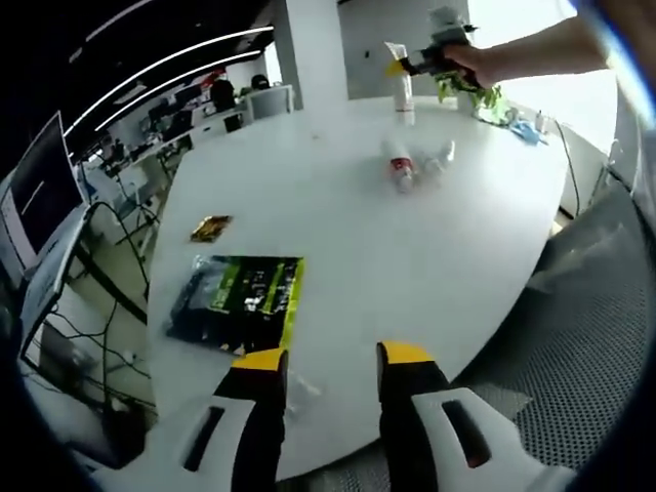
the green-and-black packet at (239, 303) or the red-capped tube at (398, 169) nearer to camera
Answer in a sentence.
It's the green-and-black packet.
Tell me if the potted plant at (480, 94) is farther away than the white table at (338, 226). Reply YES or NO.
YES
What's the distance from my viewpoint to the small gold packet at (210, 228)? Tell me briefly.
12.0 inches or so.
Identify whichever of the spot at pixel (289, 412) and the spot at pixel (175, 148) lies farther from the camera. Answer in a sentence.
It would be the spot at pixel (175, 148).
